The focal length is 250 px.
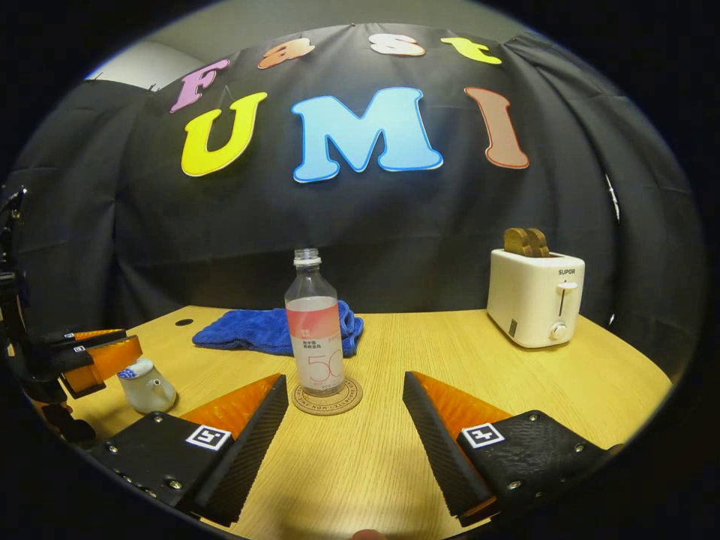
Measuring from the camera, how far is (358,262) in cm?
56.7

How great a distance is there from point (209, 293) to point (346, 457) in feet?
2.290

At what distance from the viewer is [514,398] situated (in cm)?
20.1

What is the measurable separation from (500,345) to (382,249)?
348 mm

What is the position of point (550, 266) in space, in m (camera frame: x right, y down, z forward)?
(0.268, -0.008, 0.255)

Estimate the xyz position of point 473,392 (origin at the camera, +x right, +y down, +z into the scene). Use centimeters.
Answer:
(14.5, 17.0, 23.6)

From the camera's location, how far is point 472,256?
0.520m

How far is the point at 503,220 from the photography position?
48.8 centimetres

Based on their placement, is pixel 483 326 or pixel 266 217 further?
pixel 266 217

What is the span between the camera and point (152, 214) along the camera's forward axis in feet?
2.009

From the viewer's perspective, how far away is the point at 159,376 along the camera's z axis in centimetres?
19.8

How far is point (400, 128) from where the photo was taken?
48.5cm

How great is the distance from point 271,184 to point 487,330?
0.637 m

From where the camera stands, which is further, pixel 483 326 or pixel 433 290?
pixel 433 290

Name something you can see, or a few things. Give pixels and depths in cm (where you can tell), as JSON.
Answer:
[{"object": "folded blue towel", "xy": [253, 334], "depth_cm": 40.1}, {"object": "round coaster", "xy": [330, 403], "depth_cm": 24.5}, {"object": "white toaster", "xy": [534, 296], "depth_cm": 28.1}, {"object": "small white teapot", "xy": [144, 382]}, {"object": "uncapped water bottle", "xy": [313, 330]}, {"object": "wooden desk", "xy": [503, 385], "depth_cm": 23.3}]

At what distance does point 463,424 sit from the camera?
7.7 cm

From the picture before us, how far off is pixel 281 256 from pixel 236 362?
33.3 centimetres

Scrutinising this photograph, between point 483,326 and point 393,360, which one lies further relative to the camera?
point 483,326
